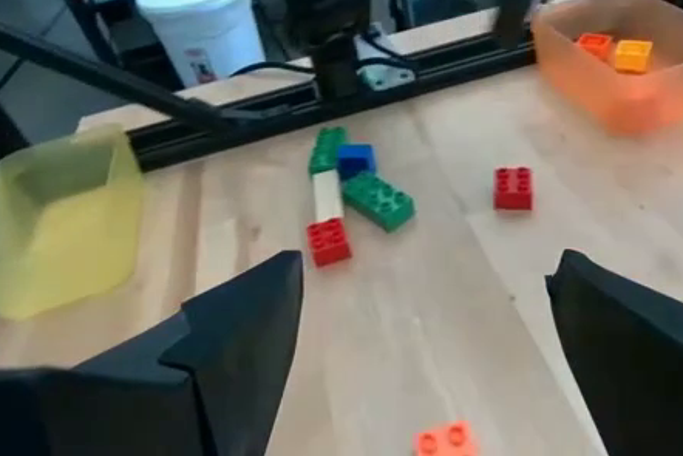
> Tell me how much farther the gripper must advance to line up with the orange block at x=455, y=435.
Along the tool axis, the orange block at x=455, y=435 sits beyond the tool tip by 0.112 metres.
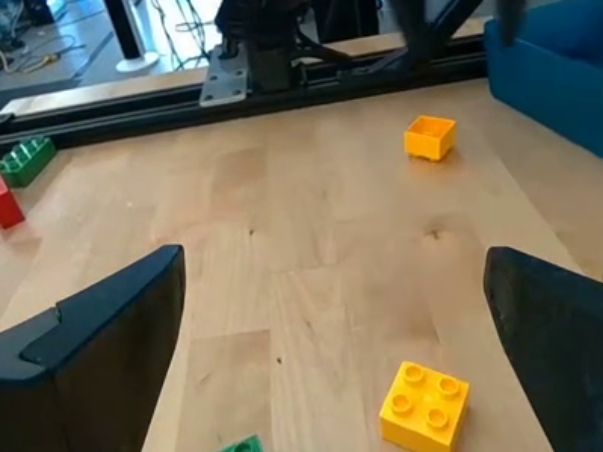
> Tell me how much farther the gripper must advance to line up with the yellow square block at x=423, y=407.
Along the tool axis, the yellow square block at x=423, y=407 sits beyond the tool tip by 0.074 metres.
